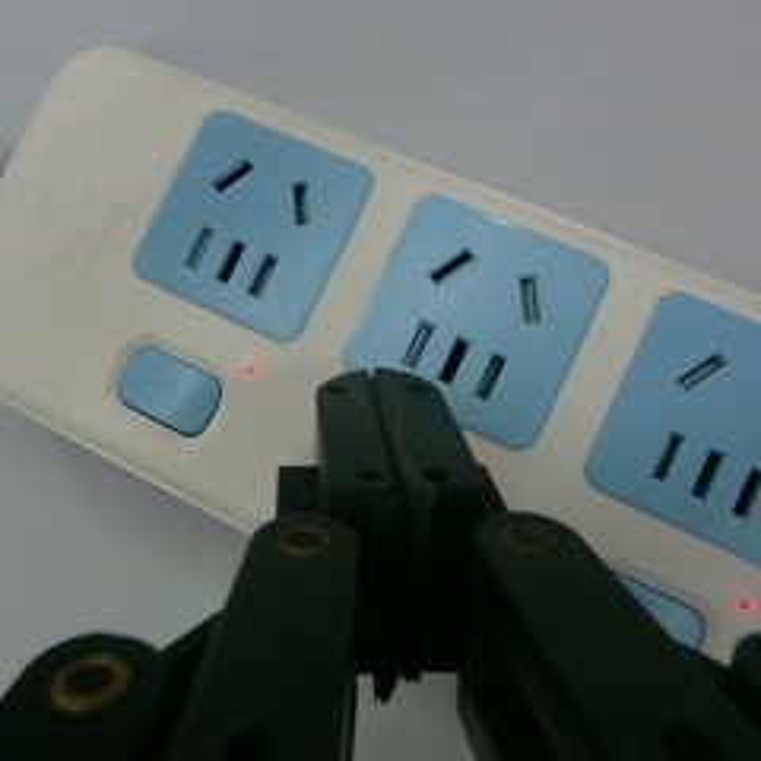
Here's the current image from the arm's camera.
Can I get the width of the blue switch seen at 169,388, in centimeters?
1.1
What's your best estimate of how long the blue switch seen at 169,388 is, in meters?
0.018
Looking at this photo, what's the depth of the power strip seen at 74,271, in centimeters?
12.4
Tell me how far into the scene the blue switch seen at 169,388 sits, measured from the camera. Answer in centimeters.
11.8
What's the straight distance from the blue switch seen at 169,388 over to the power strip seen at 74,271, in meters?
0.029
